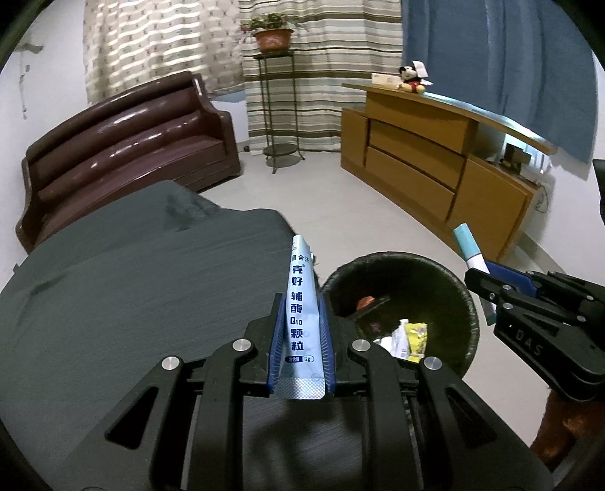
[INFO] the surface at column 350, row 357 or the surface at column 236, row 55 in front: The surface at column 350, row 357
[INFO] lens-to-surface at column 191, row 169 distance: 4.8 feet
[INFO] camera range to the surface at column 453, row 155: 2.6 feet
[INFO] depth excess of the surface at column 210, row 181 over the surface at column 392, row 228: 1.4 feet
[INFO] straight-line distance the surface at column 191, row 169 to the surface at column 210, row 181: 0.6 feet
